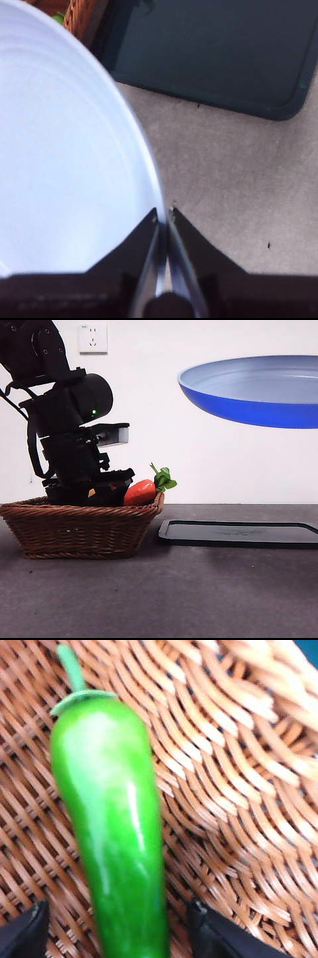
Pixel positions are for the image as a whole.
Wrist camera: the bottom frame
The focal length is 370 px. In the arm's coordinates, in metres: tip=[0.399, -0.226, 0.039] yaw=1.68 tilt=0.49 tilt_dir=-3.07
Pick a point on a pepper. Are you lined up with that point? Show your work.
Pepper: at (113, 860)
Where the gripper would land: (122, 925)
Error right in the image ~ -0.003 m
Error up in the image ~ 0.020 m
Image right, in the arm's axes = (cos(yaw), sin(yaw)) = (cos(1.68), sin(1.68)) = (-0.109, 0.994)
Image up, in the arm's axes = (-sin(yaw), cos(yaw)) = (-0.994, -0.109)
Move = error right * image right + error up * image up = -0.003 * (-0.109, 0.994) + 0.020 * (-0.994, -0.109) = (-0.020, -0.005) m
New position = tip + move = (0.399, -0.226) + (-0.020, -0.005) = (0.379, -0.231) m
Length of the move = sqrt((-0.020)**2 + (-0.005)**2) = 0.021 m
Lined up (within 0.02 m)? 0.021 >= 0.02, so no
